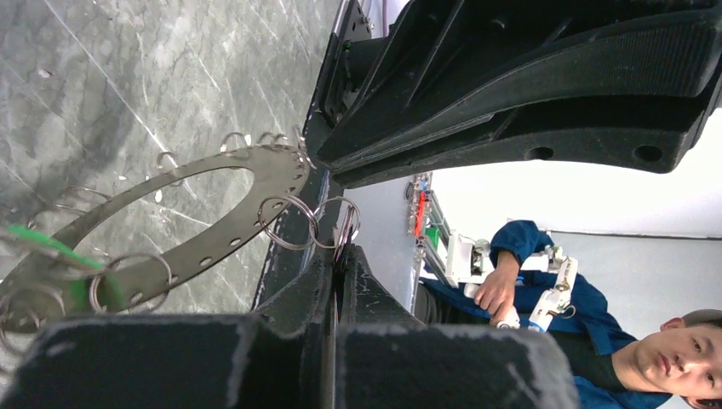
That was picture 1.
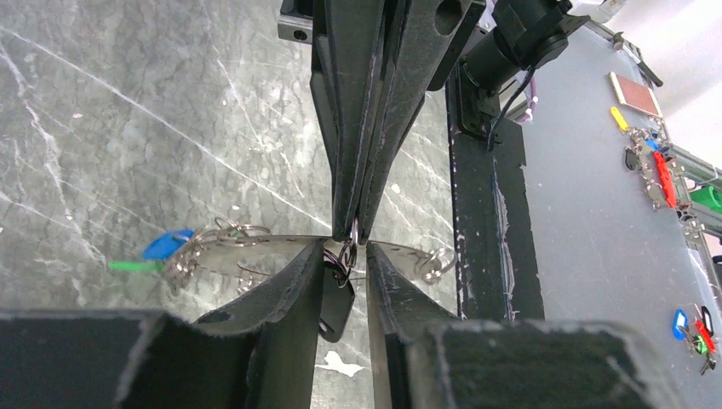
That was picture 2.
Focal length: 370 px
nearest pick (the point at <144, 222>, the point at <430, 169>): the point at <144, 222>
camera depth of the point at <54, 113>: 0.263 m
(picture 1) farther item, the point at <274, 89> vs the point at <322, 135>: the point at <322, 135>
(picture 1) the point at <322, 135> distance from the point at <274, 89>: 0.100 m
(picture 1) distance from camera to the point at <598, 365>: 0.904 m
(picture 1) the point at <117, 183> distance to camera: 0.234 m
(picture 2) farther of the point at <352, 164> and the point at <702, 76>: the point at <702, 76>
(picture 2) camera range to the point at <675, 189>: 0.677 m
